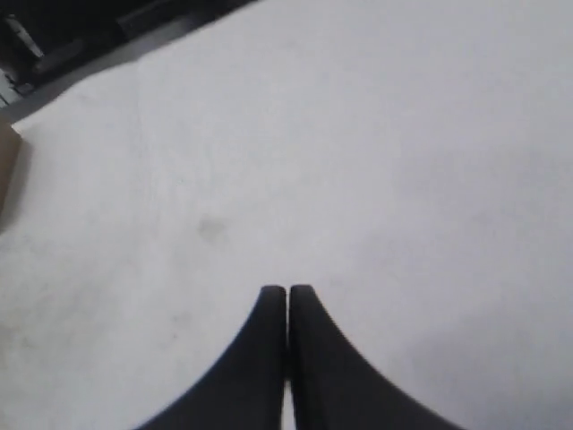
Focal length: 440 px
- What's the z-distance of the point at (61, 234) from the camera (inches)? Spell it out.
- thirteen inches
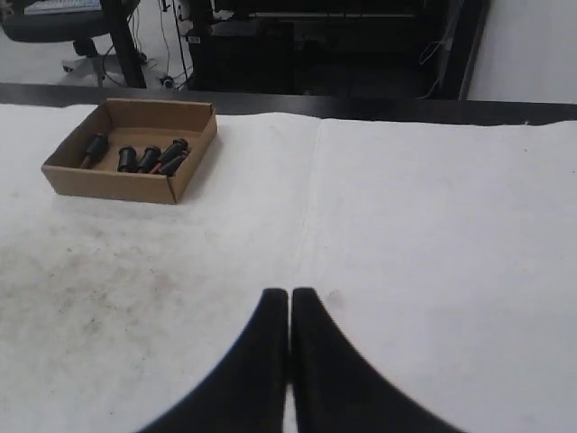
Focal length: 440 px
- What's the z-distance of the point at (151, 378) from the camera (inches)? Spell it out.
- thirteen inches
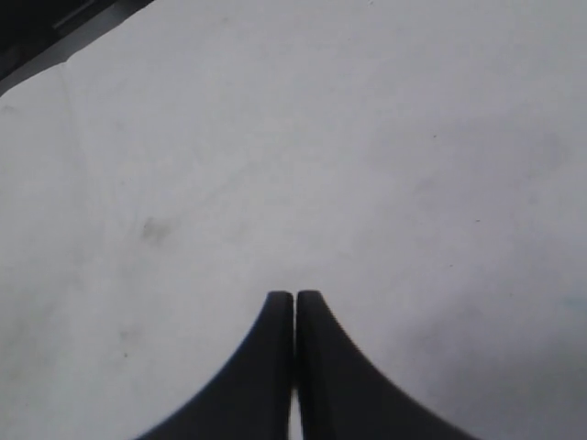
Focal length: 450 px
- What's the z-distance of the point at (374, 338) from the camera (inches)? Spell it out.
- eight inches
